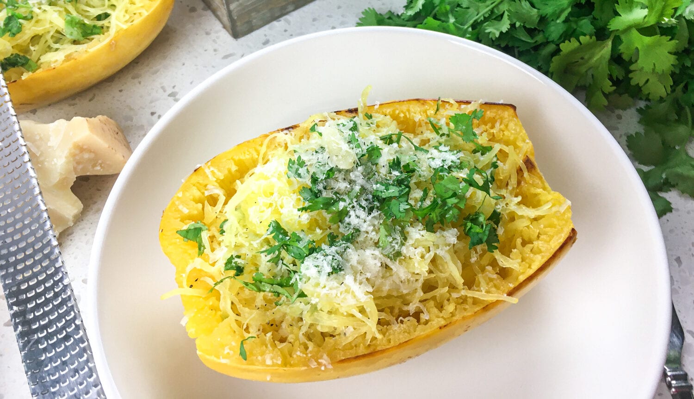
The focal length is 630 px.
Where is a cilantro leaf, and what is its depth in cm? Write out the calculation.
Position in the image: (585, 68)
Edge pixels: (570, 40), (604, 105)
Apparent span = √((604 − 570)² + (105 − 40)²) = 73 px
True span ≈ 4.0 cm
Distance = focal length × true span / apparent span = 630 × 4.0 / 73 = 34.5 cm
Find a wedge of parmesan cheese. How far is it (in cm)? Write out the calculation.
Position in the image: (72, 159)
Edge pixels: (46, 204), (102, 116)
Apparent span = √((102 − 46)² + (204 − 116)²) = 104 px
True span ≈ 5.6 cm
Distance = focal length × true span / apparent span = 630 × 5.6 / 104 = 33.9 cm
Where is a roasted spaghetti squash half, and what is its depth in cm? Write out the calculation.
Position in the image: (361, 237)
Edge pixels: (166, 296), (555, 192)
Apparent span = √((555 − 166)² + (296 − 192)²) = 403 px
True span ≈ 17.4 cm
Distance = focal length × true span / apparent span = 630 × 17.4 / 403 = 27.2 cm
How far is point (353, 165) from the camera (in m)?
0.28
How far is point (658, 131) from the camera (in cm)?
34.6
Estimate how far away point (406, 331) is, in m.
0.26
